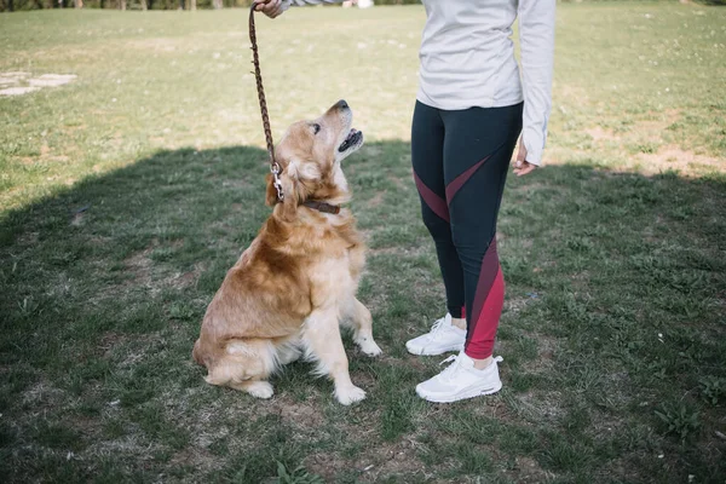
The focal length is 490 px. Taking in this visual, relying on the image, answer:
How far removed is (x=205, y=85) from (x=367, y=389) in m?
10.7

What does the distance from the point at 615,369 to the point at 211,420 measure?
8.78 feet

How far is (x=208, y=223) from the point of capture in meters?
5.56

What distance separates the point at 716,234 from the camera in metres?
4.77

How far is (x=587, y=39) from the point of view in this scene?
16.4 meters

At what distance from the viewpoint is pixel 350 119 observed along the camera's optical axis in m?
3.43

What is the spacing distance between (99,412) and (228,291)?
1.12 metres

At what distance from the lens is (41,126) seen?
334 inches

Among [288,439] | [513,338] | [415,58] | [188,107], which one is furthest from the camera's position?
[415,58]

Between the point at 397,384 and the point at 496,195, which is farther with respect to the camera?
the point at 397,384

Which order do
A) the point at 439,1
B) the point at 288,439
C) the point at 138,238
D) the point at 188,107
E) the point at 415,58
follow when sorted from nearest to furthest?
the point at 439,1 → the point at 288,439 → the point at 138,238 → the point at 188,107 → the point at 415,58

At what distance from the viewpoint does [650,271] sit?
4.27 m

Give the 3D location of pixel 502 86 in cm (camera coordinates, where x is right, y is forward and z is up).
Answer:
(69, 242, 77)

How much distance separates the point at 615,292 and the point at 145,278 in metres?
4.20

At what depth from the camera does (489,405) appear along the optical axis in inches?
121

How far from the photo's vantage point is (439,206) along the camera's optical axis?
307cm

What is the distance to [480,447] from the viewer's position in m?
2.78

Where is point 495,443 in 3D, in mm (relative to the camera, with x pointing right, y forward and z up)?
(757, 2793, -1152)

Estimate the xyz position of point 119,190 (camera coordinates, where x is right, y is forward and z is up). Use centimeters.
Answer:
(-312, 626, 66)

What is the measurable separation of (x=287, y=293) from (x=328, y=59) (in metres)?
13.2

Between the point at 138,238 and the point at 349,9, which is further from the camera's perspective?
the point at 349,9

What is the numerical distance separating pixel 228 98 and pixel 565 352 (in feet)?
30.5

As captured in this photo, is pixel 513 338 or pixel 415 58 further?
pixel 415 58
